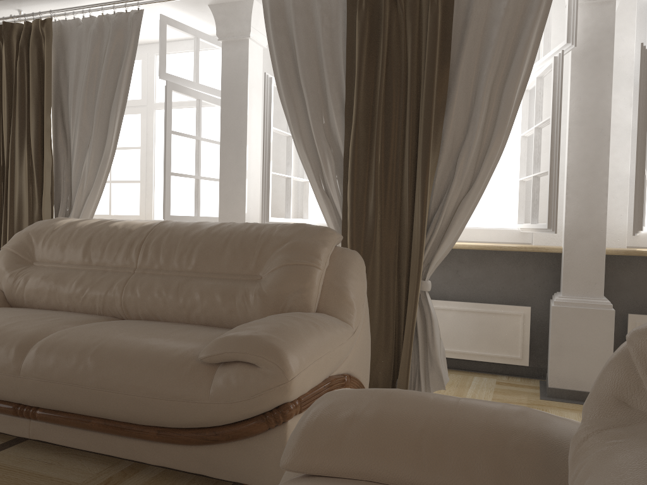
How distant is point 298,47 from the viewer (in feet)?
10.1

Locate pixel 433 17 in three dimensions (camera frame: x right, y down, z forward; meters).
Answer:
(0.54, -1.10, 2.75)

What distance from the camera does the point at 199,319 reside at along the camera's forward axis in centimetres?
237

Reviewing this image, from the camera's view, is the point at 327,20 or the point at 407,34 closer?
the point at 407,34

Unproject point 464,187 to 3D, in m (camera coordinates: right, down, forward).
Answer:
(0.71, -0.28, 2.83)

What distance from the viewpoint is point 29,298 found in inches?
106

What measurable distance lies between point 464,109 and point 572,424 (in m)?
2.08

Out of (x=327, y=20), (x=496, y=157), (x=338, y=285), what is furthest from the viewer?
(x=327, y=20)

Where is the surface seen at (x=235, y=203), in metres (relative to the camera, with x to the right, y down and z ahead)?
(-0.57, -0.25, 3.68)

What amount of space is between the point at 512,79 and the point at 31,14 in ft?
10.1

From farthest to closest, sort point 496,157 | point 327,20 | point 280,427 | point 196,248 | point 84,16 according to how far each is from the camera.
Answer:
1. point 84,16
2. point 327,20
3. point 496,157
4. point 196,248
5. point 280,427

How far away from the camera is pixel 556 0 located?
330cm

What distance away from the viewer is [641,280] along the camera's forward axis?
3.18 meters

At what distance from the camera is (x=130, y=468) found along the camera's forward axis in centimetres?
202

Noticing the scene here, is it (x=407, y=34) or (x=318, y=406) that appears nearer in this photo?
(x=318, y=406)

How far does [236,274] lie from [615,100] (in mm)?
2387

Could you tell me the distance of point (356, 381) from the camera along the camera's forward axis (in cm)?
228

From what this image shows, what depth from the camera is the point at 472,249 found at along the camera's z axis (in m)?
3.27

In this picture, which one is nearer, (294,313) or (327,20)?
(294,313)

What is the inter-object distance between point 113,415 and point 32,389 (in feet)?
1.15

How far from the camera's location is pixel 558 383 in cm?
296

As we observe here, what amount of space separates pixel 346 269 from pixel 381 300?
57cm

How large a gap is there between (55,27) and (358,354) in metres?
3.04
